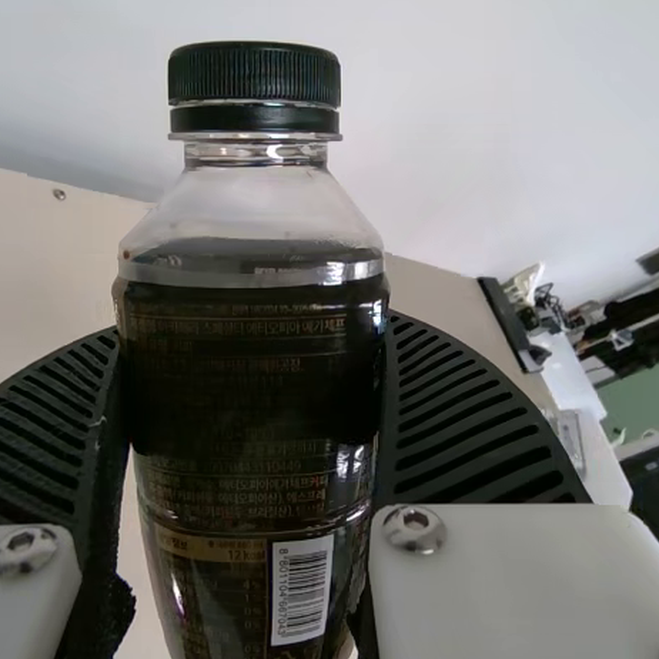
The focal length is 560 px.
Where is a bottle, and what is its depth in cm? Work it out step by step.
Pixel: (251, 410)
Edge pixels: (120, 353), (384, 353)
Size in the image = 384 - 120 = 264 px
Physical size ~ 5.3 cm
Distance = focal length * physical size / size in the image = 560 * 5.3 / 264 = 11.2 cm
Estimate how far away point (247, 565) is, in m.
0.11
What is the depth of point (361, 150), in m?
0.86
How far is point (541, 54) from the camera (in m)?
0.78
